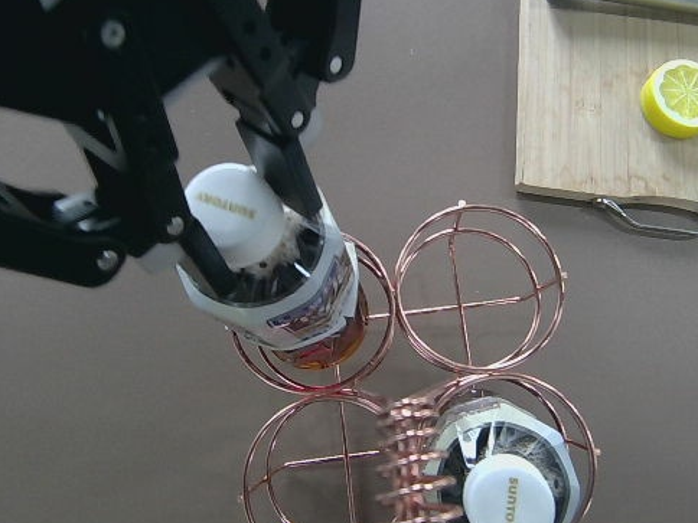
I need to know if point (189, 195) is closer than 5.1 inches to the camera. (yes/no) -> No.
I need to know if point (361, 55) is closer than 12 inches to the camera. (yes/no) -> No.
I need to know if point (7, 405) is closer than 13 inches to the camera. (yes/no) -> No.
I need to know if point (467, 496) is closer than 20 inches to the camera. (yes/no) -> Yes.
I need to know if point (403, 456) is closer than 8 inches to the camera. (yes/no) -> No.
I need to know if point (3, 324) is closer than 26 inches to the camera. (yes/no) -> Yes.
